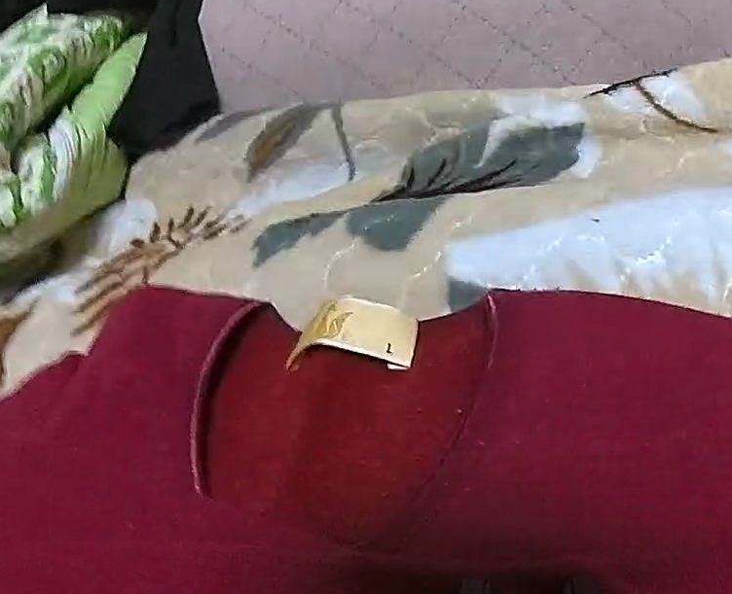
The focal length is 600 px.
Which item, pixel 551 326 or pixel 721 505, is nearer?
pixel 721 505

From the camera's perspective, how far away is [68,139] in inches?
14.66

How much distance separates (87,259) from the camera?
41.6 centimetres

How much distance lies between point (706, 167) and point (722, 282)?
0.10 m

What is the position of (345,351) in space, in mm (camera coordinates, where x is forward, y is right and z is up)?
(191, -7, -17)

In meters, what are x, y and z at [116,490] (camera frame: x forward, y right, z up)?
(0.159, -0.075, -0.050)

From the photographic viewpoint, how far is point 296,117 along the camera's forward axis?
0.36 meters

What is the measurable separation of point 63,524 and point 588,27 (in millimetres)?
310

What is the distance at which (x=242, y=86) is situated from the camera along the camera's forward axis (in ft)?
1.25

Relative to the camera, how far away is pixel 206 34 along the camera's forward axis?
388 millimetres

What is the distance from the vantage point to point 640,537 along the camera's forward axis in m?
0.11

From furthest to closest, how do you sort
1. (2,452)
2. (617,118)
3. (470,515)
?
(617,118) → (2,452) → (470,515)

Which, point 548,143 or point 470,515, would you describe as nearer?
point 470,515

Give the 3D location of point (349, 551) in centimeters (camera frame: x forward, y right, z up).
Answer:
(11.9, -0.5, -5.3)

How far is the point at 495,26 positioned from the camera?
0.987 ft

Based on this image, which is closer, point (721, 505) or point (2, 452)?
point (721, 505)

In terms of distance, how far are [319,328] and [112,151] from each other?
30.5 centimetres

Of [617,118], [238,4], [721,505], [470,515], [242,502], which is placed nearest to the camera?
[721,505]

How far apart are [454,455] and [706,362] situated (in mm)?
68

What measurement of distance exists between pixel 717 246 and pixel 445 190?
0.475ft

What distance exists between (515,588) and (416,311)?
0.346 ft

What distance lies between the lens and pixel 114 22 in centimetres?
46.6

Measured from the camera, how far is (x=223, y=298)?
229 mm
